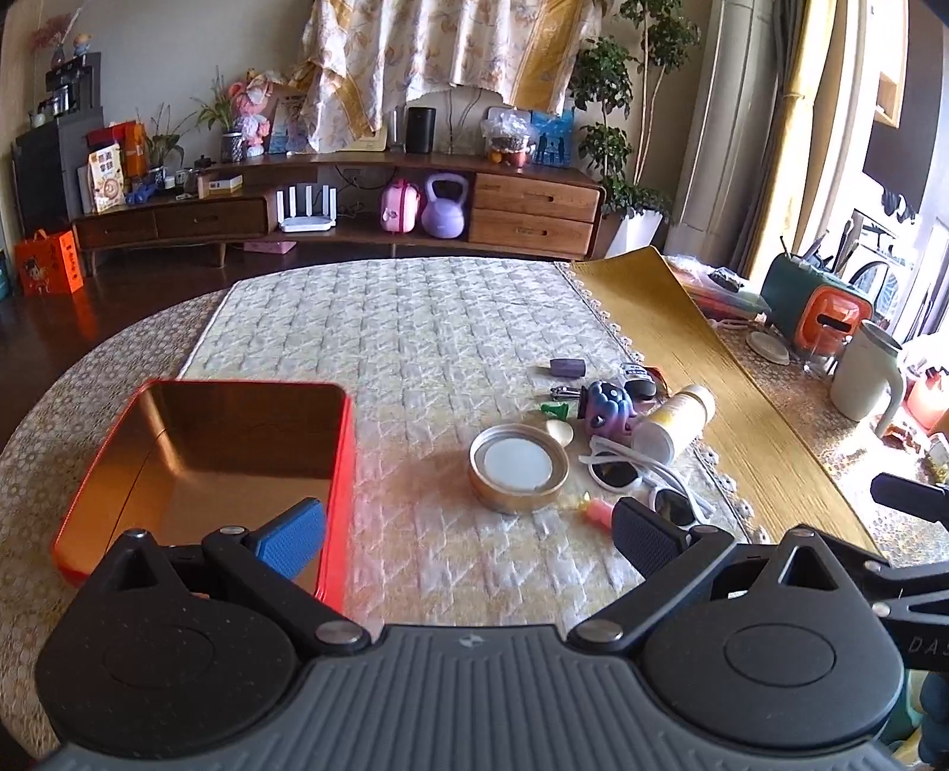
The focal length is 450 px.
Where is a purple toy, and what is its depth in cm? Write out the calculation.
Location: (608, 416)
Edges: (604, 437), (615, 385)
Apparent span = sqrt((615 - 604)^2 + (437 - 385)^2) = 53 px
True span: about 4.6 cm
Distance from the camera = focal length * true span / apparent span = 450 * 4.6 / 53 = 39.1 cm
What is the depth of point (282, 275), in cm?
58.8
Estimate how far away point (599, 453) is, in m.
0.373
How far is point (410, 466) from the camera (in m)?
0.346
